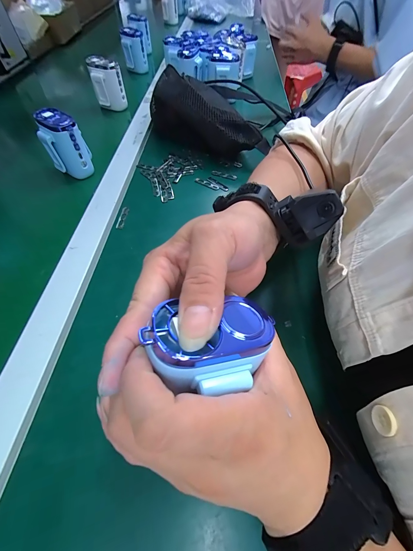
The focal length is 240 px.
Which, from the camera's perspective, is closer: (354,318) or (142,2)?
(354,318)

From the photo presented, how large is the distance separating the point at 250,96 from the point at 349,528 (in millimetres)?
640

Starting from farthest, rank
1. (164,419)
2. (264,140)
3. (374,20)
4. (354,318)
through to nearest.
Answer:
(374,20), (264,140), (354,318), (164,419)

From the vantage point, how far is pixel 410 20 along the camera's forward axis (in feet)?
1.72

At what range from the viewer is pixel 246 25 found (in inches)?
40.48

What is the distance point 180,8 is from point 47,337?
56.46 inches

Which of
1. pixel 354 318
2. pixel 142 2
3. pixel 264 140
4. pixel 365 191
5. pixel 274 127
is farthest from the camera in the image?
pixel 142 2

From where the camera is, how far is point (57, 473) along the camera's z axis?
0.19 metres

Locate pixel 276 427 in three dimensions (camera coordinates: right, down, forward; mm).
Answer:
(32, 69, 111)

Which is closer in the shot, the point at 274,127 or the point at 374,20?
the point at 274,127

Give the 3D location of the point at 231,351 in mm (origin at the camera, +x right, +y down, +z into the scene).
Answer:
(12, 37, 118)

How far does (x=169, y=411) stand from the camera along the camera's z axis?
0.09 metres

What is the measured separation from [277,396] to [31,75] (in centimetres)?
105.9

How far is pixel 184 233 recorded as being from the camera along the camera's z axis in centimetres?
15.0

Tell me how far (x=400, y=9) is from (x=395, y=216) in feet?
2.23

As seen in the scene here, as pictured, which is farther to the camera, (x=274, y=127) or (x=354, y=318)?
(x=274, y=127)

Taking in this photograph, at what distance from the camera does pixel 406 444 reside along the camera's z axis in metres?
0.12

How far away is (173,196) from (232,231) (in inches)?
10.89

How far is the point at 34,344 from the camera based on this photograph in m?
0.24

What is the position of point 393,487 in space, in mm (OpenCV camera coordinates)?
(103, 116, 134)

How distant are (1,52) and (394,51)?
0.98m

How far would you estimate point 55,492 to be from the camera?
18.1 centimetres

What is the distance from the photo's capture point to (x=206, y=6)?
99.5 centimetres
